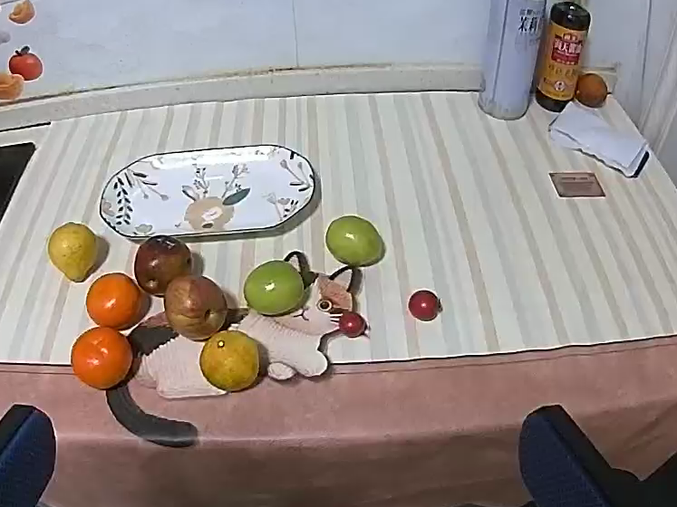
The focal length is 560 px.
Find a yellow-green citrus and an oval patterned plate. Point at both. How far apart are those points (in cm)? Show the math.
Yellow-green citrus: at (229, 361), depth ≈ 52.5 cm
Oval patterned plate: at (146, 187), depth ≈ 75.7 cm
Gap in the image plane ≈ 23.7 cm
Depth gap = 75.7 - 52.5 = 23.2 cm
Straight-line distance = √(gap in the image plane² + depth gap²) = √(23.7² + 23.2²) = 33.2 cm
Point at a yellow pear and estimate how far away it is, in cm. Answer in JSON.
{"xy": [73, 251], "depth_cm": 63.5}
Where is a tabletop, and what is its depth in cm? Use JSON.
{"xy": [517, 215], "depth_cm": 68.2}
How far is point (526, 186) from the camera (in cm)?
71.6
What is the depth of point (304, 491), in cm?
58.2
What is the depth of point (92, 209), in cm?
75.0
